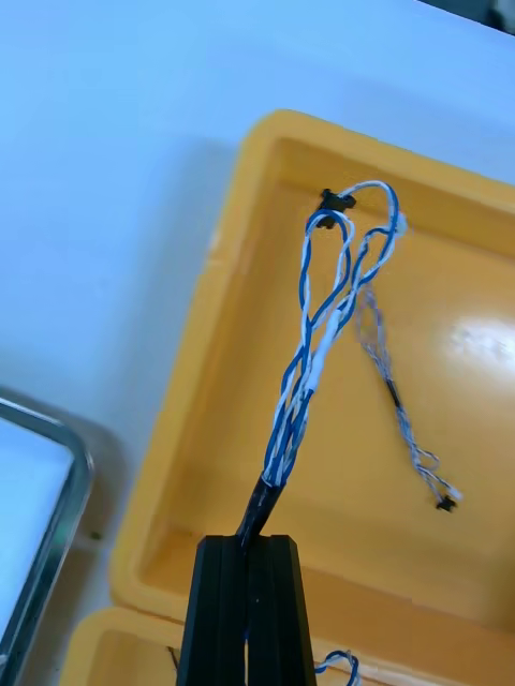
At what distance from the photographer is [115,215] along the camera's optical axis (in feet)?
1.00

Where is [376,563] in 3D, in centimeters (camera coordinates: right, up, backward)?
(9.7, -16.7, -31.8)

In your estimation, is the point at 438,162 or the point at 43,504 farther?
the point at 43,504

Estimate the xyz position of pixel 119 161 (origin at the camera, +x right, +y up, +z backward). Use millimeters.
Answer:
(-92, 130, -301)

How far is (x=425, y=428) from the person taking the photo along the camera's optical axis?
310 millimetres

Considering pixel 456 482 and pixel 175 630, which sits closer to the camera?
pixel 175 630

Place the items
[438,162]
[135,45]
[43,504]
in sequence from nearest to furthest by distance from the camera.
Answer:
[438,162] < [135,45] < [43,504]

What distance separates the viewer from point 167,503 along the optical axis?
30.1cm

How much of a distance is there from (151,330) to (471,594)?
31.4 cm

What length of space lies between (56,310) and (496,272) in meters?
0.32

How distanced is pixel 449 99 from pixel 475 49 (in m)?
0.04

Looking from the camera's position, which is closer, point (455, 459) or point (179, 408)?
point (179, 408)

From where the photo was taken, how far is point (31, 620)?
0.30m

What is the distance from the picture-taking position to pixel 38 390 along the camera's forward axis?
312 millimetres

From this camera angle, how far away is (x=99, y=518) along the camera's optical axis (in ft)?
1.05

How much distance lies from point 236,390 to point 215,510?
0.304 feet

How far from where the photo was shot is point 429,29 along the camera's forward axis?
296 mm

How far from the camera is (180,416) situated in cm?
24.8

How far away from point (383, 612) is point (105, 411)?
0.812 feet

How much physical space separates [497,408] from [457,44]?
26.3cm

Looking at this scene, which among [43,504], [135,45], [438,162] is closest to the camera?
[438,162]

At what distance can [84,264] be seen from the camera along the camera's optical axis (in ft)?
1.00

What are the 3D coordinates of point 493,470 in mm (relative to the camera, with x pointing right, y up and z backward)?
(182, -95, -312)
